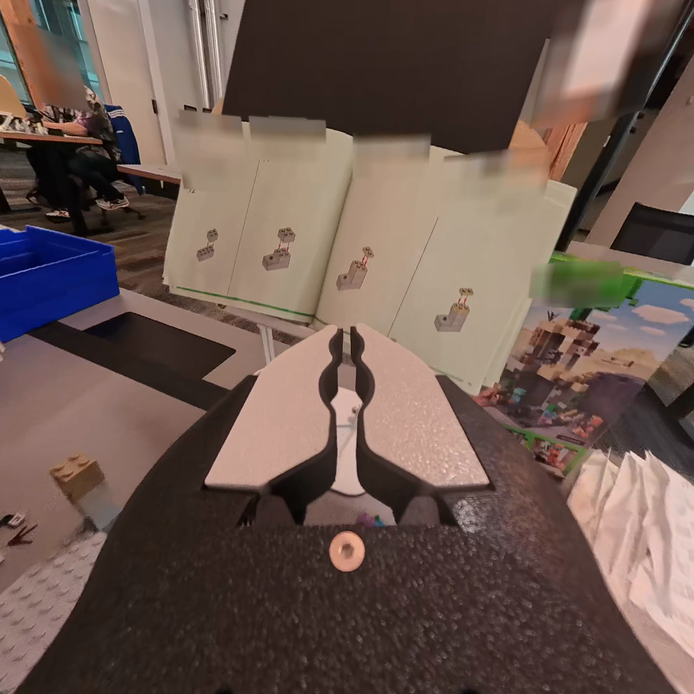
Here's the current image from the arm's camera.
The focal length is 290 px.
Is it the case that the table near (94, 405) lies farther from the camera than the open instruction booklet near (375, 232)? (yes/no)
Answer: Yes
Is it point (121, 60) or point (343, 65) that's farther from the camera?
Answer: Point (121, 60)
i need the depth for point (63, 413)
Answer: 14.6 in
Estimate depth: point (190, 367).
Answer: 18.6 in
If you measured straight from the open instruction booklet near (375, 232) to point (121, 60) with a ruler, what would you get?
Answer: 241.3 in
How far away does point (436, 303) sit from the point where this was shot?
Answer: 9.9 in
